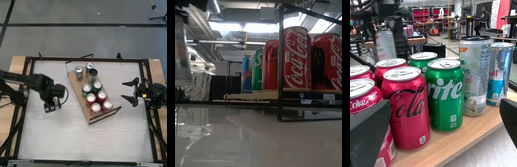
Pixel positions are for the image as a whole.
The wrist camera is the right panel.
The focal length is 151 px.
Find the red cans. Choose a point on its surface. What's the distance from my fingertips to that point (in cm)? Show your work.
Where the fingertips would meet: at (446, 109), depth ~ 10.9 cm
Red cans: at (406, 106), depth ~ 20.9 cm
Ahead = object depth - fingertip depth = 20.9 - 10.9 = 10.0 cm
Right of the fingertips ~ -4.6 cm
Down from the fingertips ~ 1.4 cm
Total distance = sqrt(ahead**2 + right**2 + down**2) = sqrt(10.0**2 + (-4.6)**2 + 1.4**2) = 11.1 cm
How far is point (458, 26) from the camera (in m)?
4.884
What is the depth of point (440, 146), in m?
0.249
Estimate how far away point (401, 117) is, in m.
0.217
